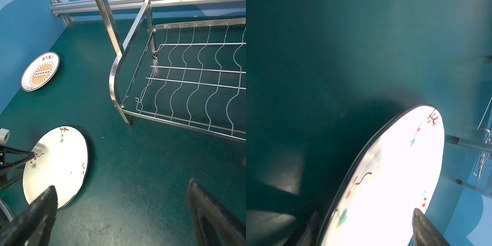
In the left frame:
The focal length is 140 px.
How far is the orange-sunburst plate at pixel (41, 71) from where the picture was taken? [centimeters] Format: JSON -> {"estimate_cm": 58.0}
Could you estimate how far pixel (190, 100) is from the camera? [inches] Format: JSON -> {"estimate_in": 13.2}
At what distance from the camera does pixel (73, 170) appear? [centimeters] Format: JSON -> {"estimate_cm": 34.5}
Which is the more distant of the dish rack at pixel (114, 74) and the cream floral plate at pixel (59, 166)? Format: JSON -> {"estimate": "cream floral plate"}
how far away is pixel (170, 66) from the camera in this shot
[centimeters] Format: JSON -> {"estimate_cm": 38.9}
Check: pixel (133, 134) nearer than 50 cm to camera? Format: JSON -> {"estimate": true}
